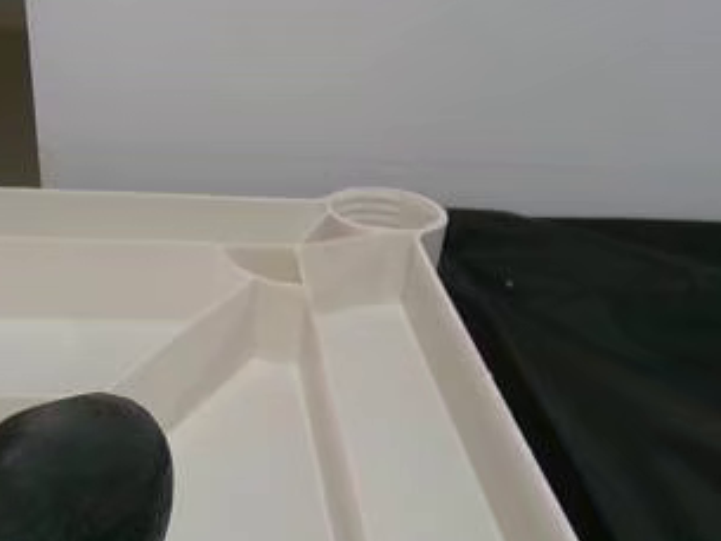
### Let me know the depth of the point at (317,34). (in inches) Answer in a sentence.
That's 17.2 in.

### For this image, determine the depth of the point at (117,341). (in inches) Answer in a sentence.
The camera is 13.1 in from the point at (117,341).

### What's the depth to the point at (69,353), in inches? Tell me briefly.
12.8 in, roughly.

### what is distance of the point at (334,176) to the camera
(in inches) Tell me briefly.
Around 18.0 in.

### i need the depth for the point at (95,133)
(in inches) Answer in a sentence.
It's about 17.0 in away.

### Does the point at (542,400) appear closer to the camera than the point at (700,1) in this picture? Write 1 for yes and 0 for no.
1

